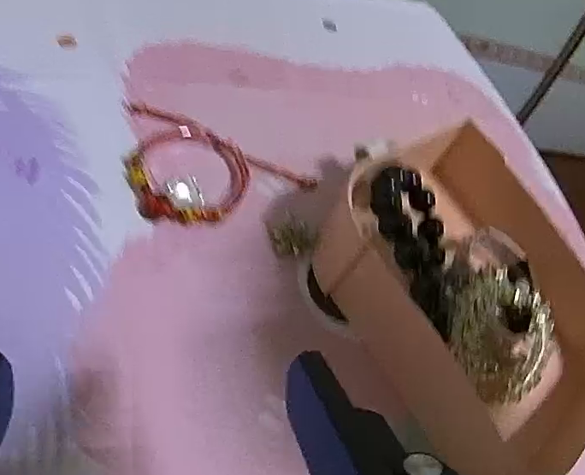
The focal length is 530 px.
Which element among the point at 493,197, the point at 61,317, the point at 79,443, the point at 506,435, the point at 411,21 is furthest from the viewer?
the point at 411,21

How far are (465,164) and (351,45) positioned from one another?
0.499 ft

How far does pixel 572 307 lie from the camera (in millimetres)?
288

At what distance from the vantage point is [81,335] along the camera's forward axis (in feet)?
0.69

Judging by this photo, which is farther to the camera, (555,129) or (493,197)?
(555,129)

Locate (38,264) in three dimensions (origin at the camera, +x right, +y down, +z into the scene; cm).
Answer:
(-11.5, 1.3, 22.1)

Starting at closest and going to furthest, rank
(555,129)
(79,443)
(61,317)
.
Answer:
(79,443), (61,317), (555,129)

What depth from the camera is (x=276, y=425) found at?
0.719ft

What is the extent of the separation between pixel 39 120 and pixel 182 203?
0.10 metres

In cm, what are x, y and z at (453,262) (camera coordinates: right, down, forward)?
(8.8, 1.3, 27.5)

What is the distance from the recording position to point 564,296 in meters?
0.29

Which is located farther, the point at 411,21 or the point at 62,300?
the point at 411,21

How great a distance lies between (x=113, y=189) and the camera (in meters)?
0.26

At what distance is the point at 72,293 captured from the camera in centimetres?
21.9

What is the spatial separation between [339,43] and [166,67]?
0.505ft

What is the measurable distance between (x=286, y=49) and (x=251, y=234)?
0.17 meters

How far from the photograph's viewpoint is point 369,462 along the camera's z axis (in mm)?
83

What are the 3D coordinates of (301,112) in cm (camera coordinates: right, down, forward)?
(0.8, -8.1, 33.9)

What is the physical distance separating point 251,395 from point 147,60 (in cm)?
22.5

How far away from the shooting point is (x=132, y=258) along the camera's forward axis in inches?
9.42

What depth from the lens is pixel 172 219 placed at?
0.26 m

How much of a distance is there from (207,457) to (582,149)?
195.8 centimetres

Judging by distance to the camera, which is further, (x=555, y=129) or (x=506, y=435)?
(x=555, y=129)
